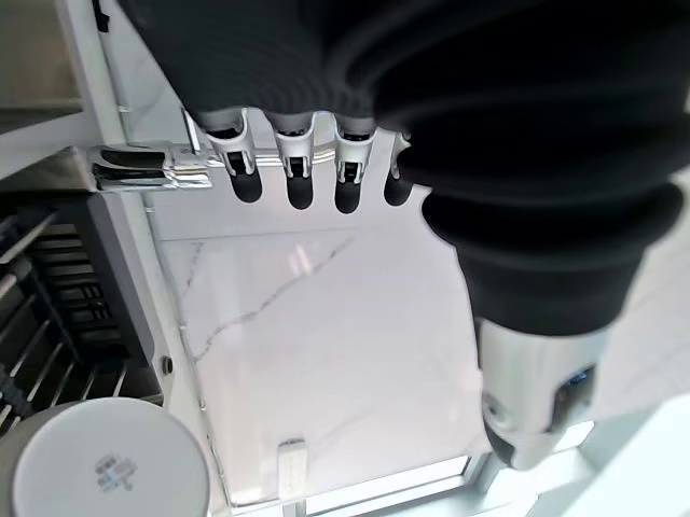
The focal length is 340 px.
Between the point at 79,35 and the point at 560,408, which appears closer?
the point at 560,408

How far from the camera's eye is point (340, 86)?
2.71 inches

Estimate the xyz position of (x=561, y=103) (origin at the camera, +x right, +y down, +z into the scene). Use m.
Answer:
(0.030, -0.025, 0.049)

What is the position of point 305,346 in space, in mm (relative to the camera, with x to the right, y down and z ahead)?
(-95, 143, 690)

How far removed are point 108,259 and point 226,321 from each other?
0.308 metres

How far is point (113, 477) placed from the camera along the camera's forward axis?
0.854 feet

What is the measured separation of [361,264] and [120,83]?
0.413 m

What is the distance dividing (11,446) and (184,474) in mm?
126

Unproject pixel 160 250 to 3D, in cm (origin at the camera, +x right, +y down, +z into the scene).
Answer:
(-26.1, -3.6, 46.2)

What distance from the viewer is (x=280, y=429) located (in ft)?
2.639

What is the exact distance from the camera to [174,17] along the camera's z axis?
0.063m

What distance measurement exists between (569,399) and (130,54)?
0.495m

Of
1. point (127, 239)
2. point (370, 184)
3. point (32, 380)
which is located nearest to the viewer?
point (32, 380)

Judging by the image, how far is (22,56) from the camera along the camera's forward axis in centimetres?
28.8

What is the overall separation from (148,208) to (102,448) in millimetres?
293

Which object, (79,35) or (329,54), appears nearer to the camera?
(329,54)

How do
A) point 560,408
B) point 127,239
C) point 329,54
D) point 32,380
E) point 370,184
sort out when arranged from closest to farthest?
point 329,54 → point 560,408 → point 32,380 → point 127,239 → point 370,184

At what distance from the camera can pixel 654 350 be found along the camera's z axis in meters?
0.948

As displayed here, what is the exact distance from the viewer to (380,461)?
0.996 metres

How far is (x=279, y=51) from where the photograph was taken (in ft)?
0.211

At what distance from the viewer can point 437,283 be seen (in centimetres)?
68.5

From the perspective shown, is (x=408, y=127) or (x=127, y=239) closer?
(x=408, y=127)

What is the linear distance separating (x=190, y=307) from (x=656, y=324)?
1110 millimetres
